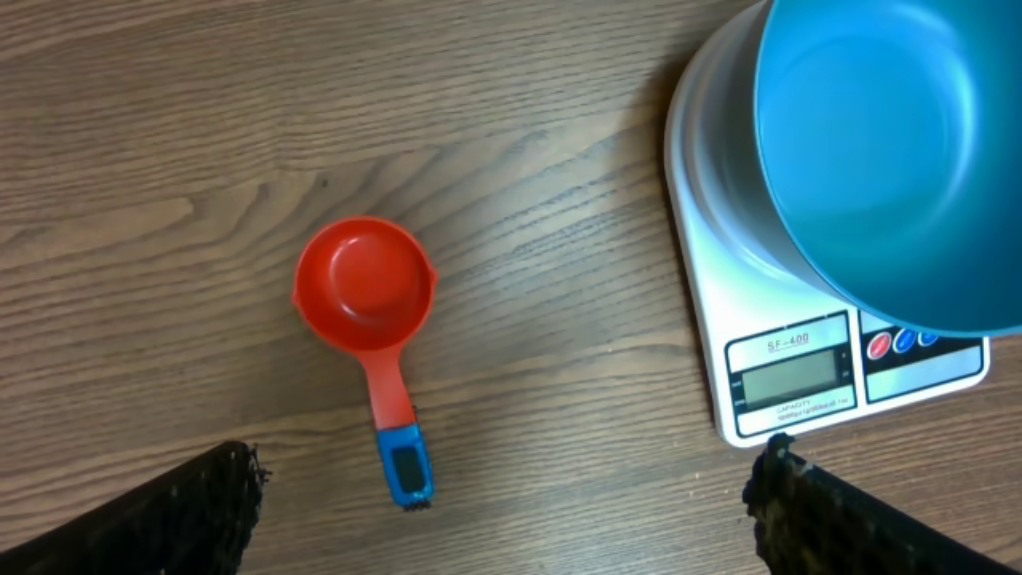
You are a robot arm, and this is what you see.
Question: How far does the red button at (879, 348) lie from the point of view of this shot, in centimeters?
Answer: Roughly 27.0 cm from the viewpoint.

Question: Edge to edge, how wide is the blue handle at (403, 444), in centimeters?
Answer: Looks like 2.2 cm.

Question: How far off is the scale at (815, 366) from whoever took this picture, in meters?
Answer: It's 0.269 m away.

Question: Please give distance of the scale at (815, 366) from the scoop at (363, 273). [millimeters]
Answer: 238 mm

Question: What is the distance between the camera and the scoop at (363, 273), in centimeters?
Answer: I'd say 26.3 cm.

